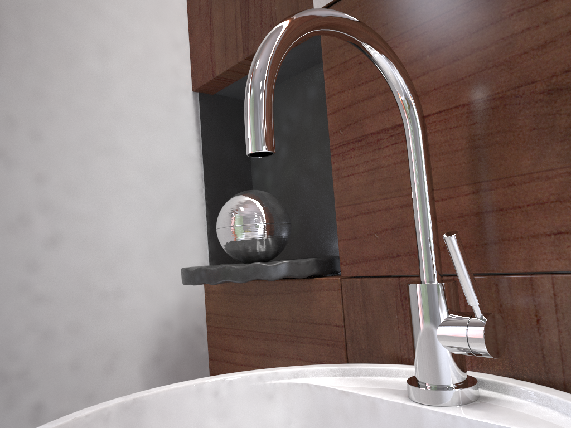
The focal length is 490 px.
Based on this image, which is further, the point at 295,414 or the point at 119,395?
the point at 119,395

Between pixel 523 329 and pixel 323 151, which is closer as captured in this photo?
pixel 523 329

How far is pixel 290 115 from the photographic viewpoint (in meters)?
0.82

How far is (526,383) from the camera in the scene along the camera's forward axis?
0.39 m

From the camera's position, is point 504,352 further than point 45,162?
No

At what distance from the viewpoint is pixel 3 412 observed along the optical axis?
2.02 feet

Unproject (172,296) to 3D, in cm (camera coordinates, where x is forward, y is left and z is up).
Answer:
(77, 18, -13)

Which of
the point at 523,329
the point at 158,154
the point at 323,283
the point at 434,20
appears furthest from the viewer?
the point at 158,154

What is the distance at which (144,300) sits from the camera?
2.44 feet

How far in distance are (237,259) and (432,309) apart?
324 mm

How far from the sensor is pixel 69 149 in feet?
2.30

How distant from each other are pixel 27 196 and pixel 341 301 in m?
0.44

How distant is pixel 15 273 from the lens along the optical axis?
64 centimetres

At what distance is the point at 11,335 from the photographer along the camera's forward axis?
0.63 meters

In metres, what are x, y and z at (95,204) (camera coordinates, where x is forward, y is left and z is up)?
(0.71, 0.27, 0.01)

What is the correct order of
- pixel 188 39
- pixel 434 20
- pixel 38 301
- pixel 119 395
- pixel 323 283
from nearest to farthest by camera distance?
pixel 434 20
pixel 323 283
pixel 38 301
pixel 119 395
pixel 188 39

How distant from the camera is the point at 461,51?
45 centimetres

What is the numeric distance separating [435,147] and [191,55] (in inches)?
20.4

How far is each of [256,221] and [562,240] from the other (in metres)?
0.36

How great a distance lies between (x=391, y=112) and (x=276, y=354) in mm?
351

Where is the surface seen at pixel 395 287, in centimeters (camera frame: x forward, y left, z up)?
(51, -11, -8)

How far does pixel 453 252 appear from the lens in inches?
14.3

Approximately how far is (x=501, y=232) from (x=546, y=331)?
86 millimetres
